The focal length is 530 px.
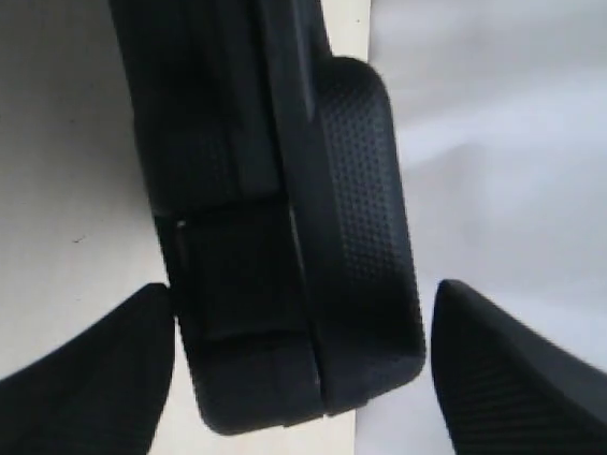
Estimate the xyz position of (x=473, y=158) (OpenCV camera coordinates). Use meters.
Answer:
(0.152, -0.063, 0.480)

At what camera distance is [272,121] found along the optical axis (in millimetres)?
101

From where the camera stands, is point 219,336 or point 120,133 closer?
point 219,336

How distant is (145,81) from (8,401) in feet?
0.21

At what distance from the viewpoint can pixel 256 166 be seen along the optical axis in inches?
4.01

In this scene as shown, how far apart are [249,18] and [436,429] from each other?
456 mm

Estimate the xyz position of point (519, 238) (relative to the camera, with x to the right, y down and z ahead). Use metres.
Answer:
(0.180, 0.009, 0.452)

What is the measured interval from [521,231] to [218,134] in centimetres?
40.4

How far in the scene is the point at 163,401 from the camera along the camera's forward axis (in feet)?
0.37

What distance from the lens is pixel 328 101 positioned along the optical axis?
10.1cm

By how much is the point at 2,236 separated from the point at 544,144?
1.315 ft

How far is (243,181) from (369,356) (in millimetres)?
44

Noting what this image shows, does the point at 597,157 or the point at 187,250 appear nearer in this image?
the point at 187,250

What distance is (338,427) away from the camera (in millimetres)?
527

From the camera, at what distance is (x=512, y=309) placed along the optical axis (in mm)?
451

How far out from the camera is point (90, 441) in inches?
2.92

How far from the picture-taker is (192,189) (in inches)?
4.04

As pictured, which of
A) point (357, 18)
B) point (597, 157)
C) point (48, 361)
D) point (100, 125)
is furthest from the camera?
point (357, 18)

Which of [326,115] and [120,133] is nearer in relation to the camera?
[326,115]

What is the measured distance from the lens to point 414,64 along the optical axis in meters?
0.52

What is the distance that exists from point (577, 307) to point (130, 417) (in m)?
0.41

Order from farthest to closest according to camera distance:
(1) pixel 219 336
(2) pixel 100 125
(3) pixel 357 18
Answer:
1. (3) pixel 357 18
2. (2) pixel 100 125
3. (1) pixel 219 336

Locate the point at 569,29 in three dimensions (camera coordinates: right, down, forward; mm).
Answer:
(220, -164, 439)
